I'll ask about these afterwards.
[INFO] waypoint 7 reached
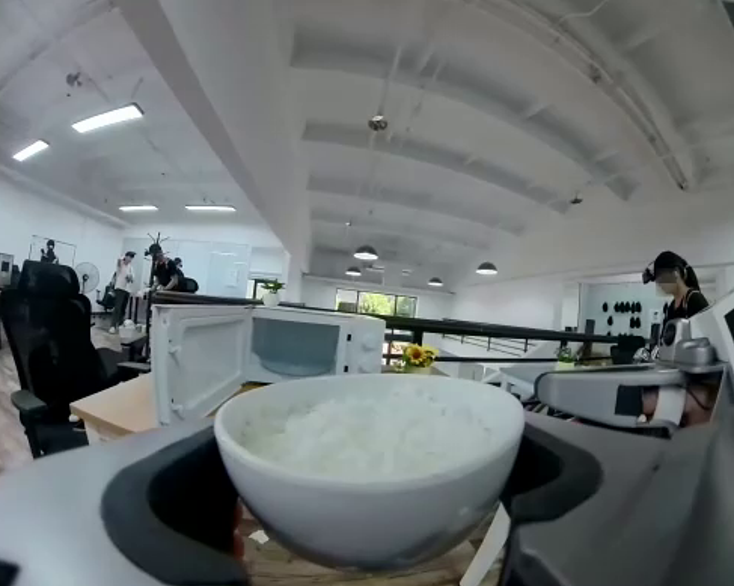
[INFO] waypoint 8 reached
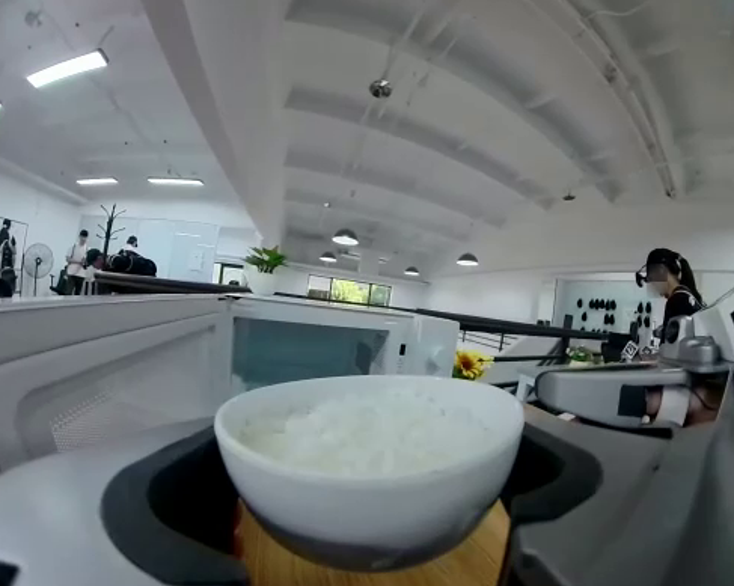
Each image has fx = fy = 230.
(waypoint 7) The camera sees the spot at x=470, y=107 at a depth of 228.6 cm.
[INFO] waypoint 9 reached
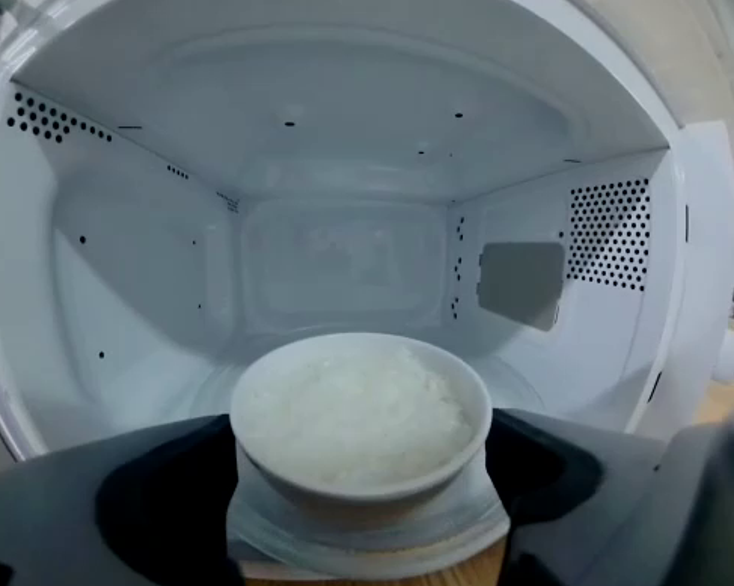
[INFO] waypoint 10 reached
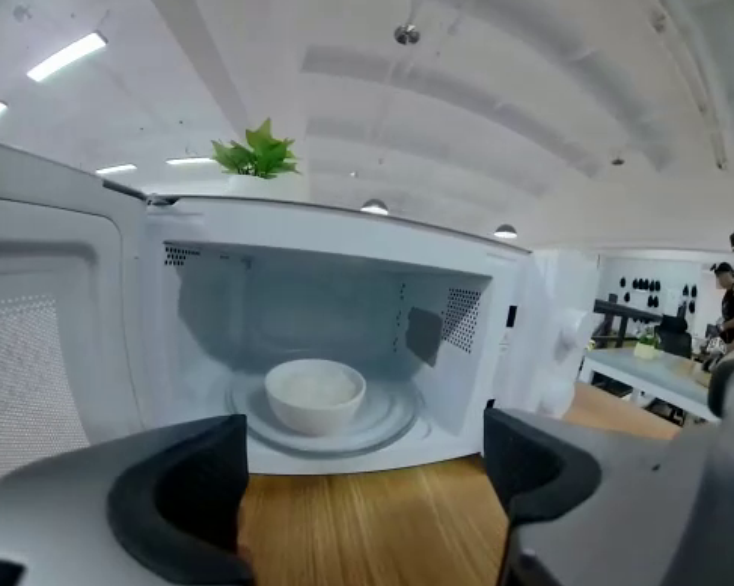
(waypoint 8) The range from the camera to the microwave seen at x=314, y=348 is 61.9 cm.
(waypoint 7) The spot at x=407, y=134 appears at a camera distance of 296.5 cm.
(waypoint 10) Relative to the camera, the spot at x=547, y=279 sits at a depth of 18.3 cm.
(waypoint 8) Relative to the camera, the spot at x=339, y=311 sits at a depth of 38.8 cm.
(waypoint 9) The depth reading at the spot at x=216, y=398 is 15.0 cm.
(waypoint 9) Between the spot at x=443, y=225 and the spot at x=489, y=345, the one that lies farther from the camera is the spot at x=443, y=225.
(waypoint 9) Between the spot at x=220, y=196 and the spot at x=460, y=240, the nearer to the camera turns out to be the spot at x=220, y=196.
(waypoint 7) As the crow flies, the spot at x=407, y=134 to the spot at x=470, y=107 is 97.3 cm.
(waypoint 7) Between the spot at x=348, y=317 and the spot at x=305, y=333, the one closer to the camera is the spot at x=348, y=317.
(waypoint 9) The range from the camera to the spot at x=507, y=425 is 7.5 cm.
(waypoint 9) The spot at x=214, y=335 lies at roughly 21.5 cm from the camera.
